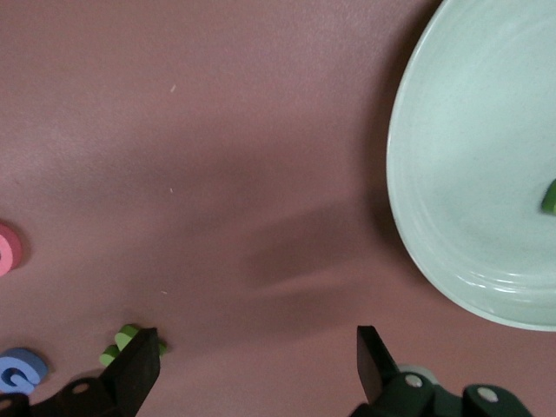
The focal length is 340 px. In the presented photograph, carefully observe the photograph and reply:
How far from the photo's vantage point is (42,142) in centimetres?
17.5

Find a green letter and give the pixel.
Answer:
[549, 197]

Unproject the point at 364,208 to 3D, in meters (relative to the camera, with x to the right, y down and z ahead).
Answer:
(0.046, -0.001, 0.184)

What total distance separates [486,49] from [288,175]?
0.110 metres

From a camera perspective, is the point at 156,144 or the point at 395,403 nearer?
the point at 395,403

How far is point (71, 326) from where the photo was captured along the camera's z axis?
21.2 centimetres

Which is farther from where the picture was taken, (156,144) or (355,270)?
(355,270)

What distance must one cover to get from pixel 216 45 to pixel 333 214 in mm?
104

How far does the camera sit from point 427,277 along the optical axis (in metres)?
0.168

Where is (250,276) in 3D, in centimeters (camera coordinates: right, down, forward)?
(-1.7, 3.9, 19.9)

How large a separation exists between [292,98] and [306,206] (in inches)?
2.23

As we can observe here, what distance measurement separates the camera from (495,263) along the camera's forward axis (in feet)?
0.614

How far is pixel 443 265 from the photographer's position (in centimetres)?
17.7

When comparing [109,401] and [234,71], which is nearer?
[109,401]

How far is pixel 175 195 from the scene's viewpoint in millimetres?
184

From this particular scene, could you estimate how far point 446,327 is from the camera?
0.208 meters

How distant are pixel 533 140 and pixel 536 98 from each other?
20 mm

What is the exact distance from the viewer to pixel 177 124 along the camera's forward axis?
172 mm
